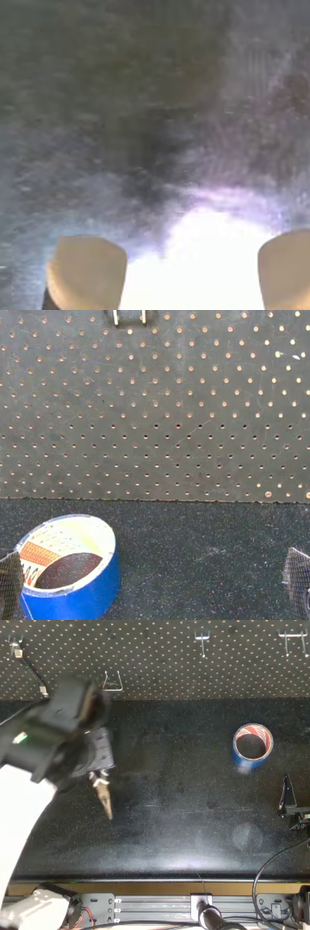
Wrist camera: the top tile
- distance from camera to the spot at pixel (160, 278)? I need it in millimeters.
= 295
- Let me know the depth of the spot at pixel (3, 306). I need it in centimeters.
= 29.6
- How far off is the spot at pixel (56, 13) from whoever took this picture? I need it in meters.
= 0.294
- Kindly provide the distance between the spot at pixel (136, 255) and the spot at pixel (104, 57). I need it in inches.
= 4.9
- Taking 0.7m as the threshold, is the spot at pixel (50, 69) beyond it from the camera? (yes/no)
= No
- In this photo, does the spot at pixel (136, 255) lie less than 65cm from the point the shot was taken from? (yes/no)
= Yes
